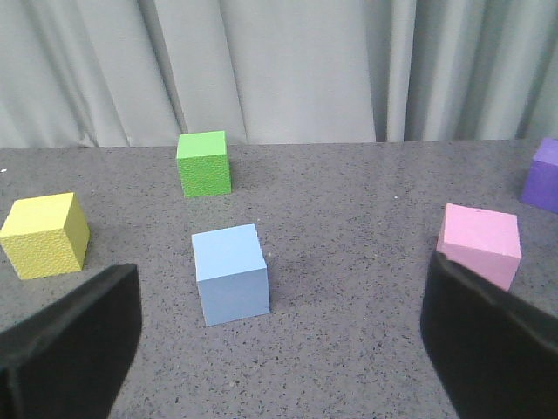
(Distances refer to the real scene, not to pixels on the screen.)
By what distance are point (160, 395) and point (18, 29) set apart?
0.51 m

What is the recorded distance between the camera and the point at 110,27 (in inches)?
22.06

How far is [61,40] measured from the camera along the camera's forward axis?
59.8 centimetres

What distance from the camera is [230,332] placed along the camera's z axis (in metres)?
0.39

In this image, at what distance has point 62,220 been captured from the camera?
428 mm

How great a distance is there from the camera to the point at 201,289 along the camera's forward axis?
0.36 meters

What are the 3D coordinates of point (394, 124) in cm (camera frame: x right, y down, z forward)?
(17.3, -9.9, 64.5)

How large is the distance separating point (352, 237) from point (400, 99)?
25.2 cm

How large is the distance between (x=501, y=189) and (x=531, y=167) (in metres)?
0.06

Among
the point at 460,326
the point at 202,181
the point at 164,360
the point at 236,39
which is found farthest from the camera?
the point at 236,39

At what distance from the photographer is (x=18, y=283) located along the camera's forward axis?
442mm

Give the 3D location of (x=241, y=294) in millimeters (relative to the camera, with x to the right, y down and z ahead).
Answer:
(-34, 92, 375)

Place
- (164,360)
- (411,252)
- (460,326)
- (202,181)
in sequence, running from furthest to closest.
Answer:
1. (202,181)
2. (411,252)
3. (164,360)
4. (460,326)

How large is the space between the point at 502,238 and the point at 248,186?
1.005 ft

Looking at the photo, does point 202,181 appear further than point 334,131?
No

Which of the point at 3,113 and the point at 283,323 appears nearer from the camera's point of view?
the point at 283,323

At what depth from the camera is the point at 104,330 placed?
8.2cm

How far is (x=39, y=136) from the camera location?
0.67m

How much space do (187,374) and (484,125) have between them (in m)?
0.55

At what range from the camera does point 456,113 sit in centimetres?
65.9

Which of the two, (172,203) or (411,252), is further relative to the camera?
(172,203)

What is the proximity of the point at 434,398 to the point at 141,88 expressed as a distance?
1.693 ft

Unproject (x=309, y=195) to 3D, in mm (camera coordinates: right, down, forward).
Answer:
(39, 6, 546)
